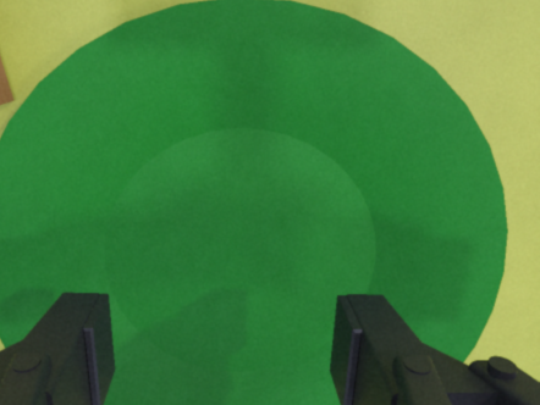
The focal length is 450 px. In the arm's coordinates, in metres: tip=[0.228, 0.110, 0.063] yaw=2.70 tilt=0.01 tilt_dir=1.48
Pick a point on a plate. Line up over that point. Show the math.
Plate: at (241, 209)
Where the gripper would land: (222, 261)
Offset right in the picture ≈ 0.006 m
Offset up in the picture ≈ 0.018 m
Picture right, in the arm's axes = (cos(yaw), sin(yaw)) = (cos(2.70), sin(2.70)) = (-0.904, 0.427)
Picture up, in the arm's axes = (-sin(yaw), cos(yaw)) = (-0.427, -0.904)
Move = offset right × picture right + offset up × picture up = 0.006 × (-0.904, 0.427) + 0.018 × (-0.427, -0.904) = (-0.013, -0.014) m
Goal = tip + move = (0.228, 0.110) + (-0.013, -0.014) = (0.215, 0.096) m
Distance to move = √((-0.013)² + (-0.014)²) = 0.019 m
Already lined up (within 0.02 m)? 0.019 < 0.02, so yes
